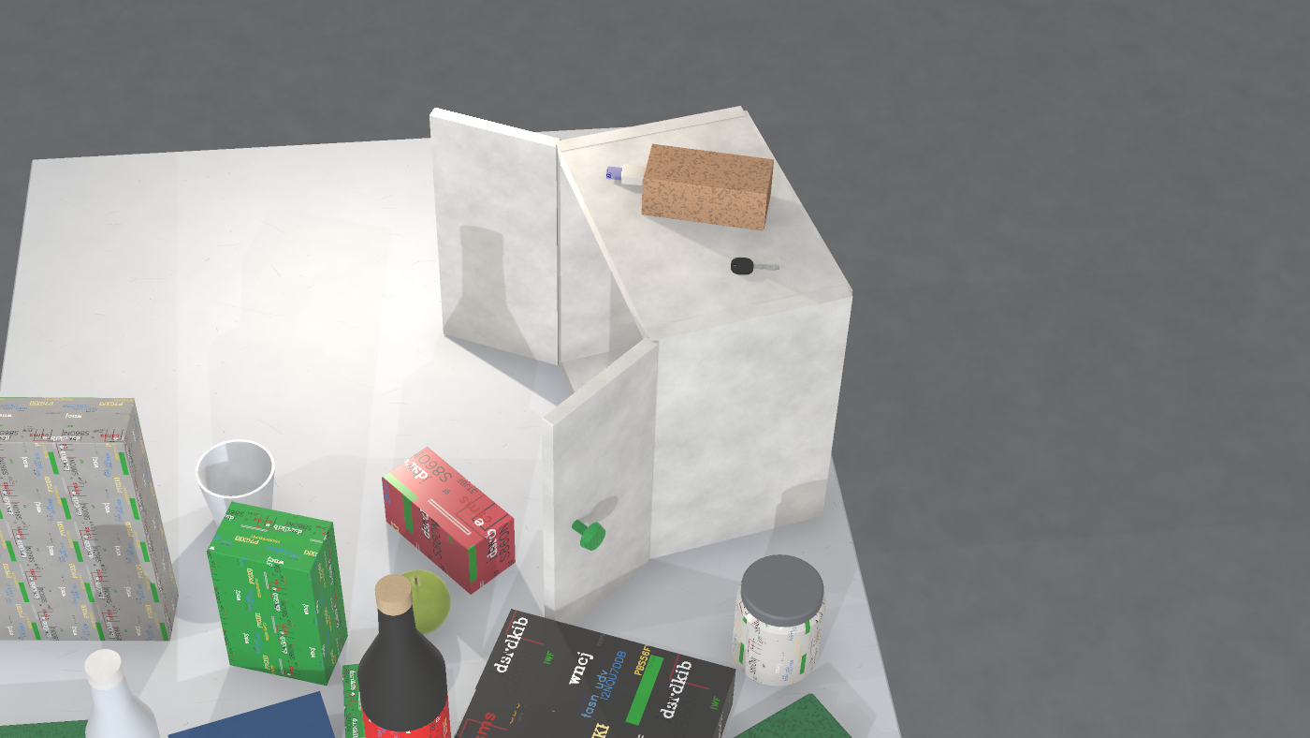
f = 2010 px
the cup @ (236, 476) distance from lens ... 208 centimeters
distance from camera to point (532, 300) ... 220 centimeters
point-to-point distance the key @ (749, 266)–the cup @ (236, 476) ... 59 centimeters
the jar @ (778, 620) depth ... 189 centimeters
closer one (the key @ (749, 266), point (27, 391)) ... the key @ (749, 266)
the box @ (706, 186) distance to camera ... 192 centimeters
